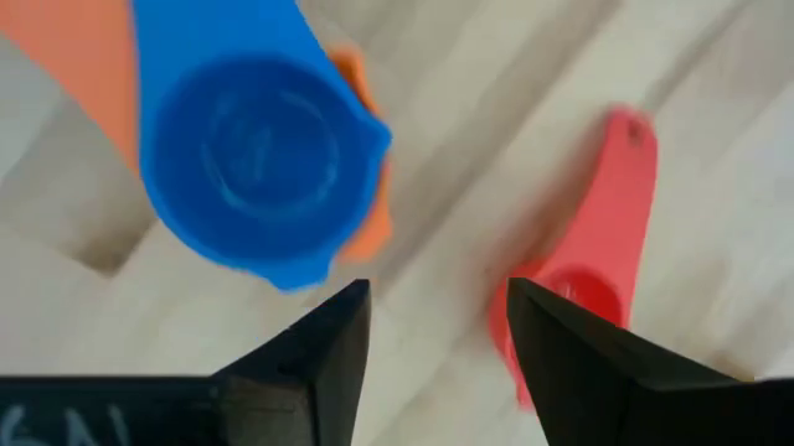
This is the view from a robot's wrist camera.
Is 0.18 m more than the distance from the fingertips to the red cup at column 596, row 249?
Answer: yes
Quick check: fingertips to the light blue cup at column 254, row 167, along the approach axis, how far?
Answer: around 0.037 m
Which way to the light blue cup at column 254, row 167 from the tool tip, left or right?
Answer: left
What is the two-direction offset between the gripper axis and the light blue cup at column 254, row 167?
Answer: left 0.059 m, up 0.027 m
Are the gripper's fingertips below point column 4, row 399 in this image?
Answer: no
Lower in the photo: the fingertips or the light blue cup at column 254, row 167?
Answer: the fingertips
